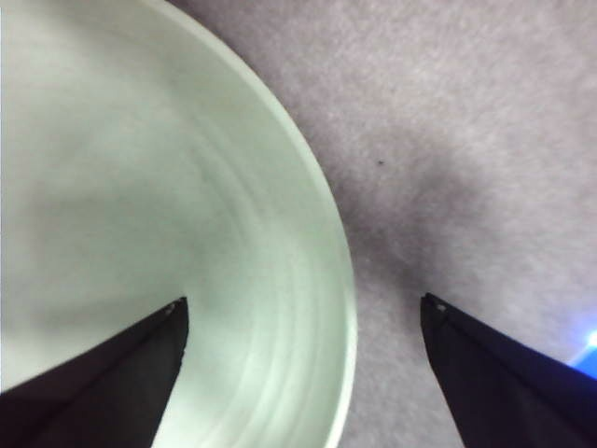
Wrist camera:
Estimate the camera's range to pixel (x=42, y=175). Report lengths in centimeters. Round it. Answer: Depth: 14 cm.
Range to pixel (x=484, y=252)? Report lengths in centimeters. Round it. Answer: The depth is 14 cm.
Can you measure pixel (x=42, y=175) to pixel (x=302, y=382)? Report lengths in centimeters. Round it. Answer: Just about 11 cm.
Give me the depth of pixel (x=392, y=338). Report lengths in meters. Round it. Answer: Close to 0.15 m.
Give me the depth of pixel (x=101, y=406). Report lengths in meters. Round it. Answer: Estimated at 0.08 m.
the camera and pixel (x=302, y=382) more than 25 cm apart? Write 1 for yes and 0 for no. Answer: 0
